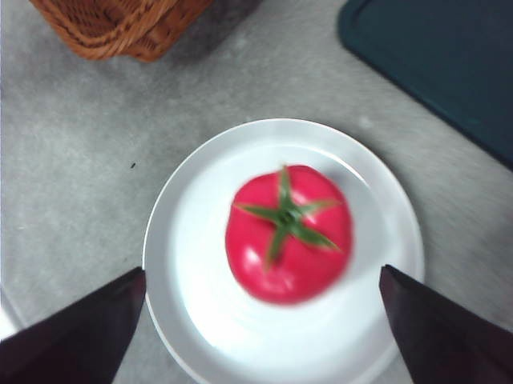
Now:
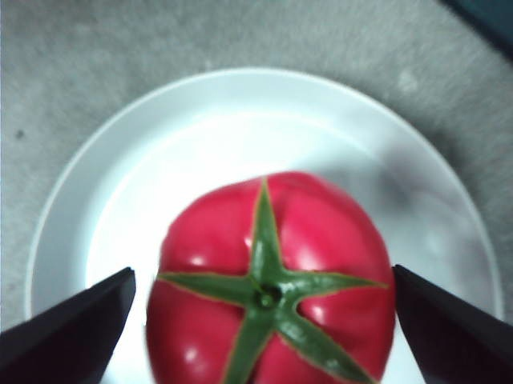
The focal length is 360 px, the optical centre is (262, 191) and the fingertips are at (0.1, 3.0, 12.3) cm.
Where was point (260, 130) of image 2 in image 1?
[280, 153]
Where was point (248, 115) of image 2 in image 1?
[272, 145]
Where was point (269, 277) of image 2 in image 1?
[287, 209]
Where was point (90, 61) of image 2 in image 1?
[177, 120]
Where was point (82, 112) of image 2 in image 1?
[173, 150]
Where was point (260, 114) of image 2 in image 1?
[279, 144]
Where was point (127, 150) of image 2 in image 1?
[202, 169]
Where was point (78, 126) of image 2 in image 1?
[170, 158]
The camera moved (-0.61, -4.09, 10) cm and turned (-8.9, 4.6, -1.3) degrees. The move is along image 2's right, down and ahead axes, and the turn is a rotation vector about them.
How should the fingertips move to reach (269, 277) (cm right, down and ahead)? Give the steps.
Match in image 1: (287, 209)
Lens distortion: small
With the camera's turn undone = (287, 209) rotated by (8.9, -4.6, 1.3) degrees = (258, 153)
Shift in y = 153 − 277 = -124 px
Pixels from centre = 153 − 191 = -38 px
Depth = (focal length × move down − pixels from centre × move ahead) / shift = (360 × (-4.09) − (-38) × 10) / (-124) = (-1472.4 − (-380)) / (-124) = -1092.4 / (-124) = 8.8 cm
Right of the camera = (x − centre x) × depth / focal length = (269 − 262) × 8.8 / 360 = 0.2 cm
Down from the camera = (y − centre y) × depth / focal length = (277 − 191) × 8.8 / 360 = 2.1 cm
From the fingertips = (right, down, depth) − fingertips = (0.2, 2.1, 8.8) − (0.1, 3.0, 12.3) = (0.1, -0.9, -3.5) cm
Is that point where the fingertips would close? no
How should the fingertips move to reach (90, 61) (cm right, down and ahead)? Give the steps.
Match in image 1: (177, 120)
Lens distortion: small
With the camera's turn undone = (177, 120) rotated by (8.9, -4.6, 1.3) degrees = (144, 55)
Shift in x = 144 − 90 = 54 px
Pixels from centre = 144 − 262 = -118 px
Depth = (focal length × move right − pixels from centre × move ahead) / shift = (360 × (-0.61) − (-118) × 10) / 54 = (-219.6 − (-1180)) / 54 = 960.4 / 54 = 17.8 cm
Right of the camera = (x − centre x) × depth / focal length = (90 − 262) × 17.8 / 360 = -8.5 cm
Down from the camera = (y − centre y) × depth / focal length = (61 − 191) × 17.8 / 360 = -6.4 cm
From the fingertips = (right, down, depth) − fingertips = (-8.5, -6.4, 17.8) − (0.1, 3.0, 12.3) = (-8.6, -9.4, 5.5) cm
Is that point where the fingertips would close? no
